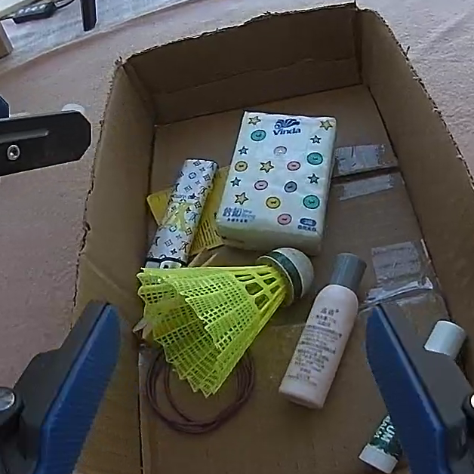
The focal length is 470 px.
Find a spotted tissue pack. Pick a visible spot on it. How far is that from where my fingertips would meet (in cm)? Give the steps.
Where the fingertips would meet: pixel (245, 315), depth ~ 12.9 cm
Spotted tissue pack: pixel (274, 204), depth ~ 23.4 cm
Forward = object depth - fingertip depth = 23.4 - 12.9 = 10.5 cm
Right of the fingertips ~ 1.6 cm
Down from the fingertips ~ -2.8 cm
Distance = sqrt(forward**2 + right**2 + down**2) = sqrt(10.5**2 + 1.6**2 + (-2.8)**2) = 11.0 cm
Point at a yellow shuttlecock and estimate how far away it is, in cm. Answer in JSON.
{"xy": [202, 312], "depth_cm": 17.0}
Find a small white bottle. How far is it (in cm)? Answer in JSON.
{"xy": [307, 381], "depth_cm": 17.9}
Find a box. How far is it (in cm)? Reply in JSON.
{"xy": [177, 98], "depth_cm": 32.0}
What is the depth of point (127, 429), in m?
0.19
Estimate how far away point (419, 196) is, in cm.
23.7
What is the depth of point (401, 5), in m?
0.38
